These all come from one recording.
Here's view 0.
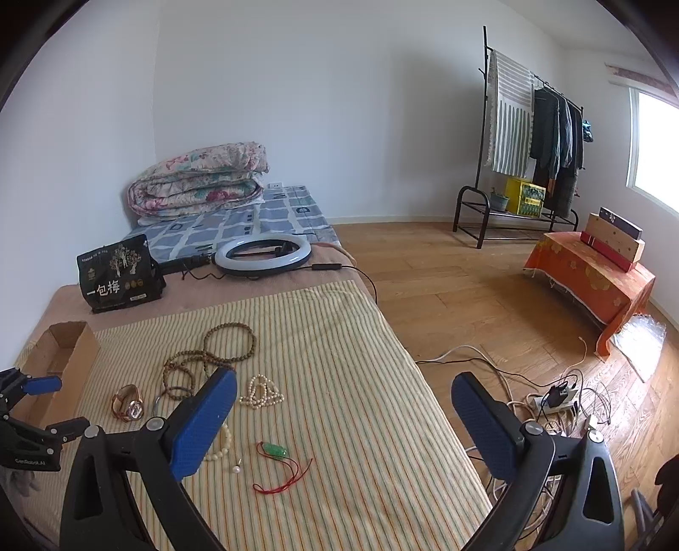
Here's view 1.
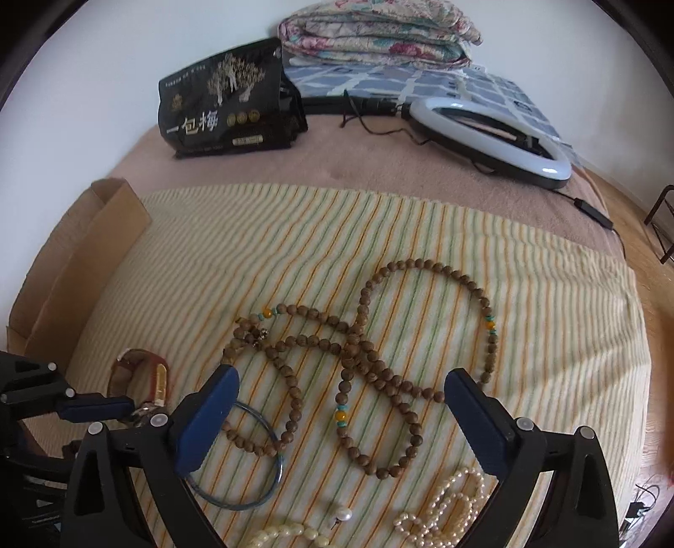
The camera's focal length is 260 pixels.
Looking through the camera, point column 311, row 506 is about 10.3 centimetres away.
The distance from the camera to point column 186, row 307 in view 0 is 47.9 centimetres.
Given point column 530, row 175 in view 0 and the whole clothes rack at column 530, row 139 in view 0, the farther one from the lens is point column 530, row 175 in view 0.
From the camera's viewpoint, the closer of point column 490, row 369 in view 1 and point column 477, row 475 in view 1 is point column 477, row 475 in view 1.
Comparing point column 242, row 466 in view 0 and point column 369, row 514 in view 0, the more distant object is point column 242, row 466 in view 0.
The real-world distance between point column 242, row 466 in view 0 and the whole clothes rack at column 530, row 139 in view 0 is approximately 232.4 centimetres.
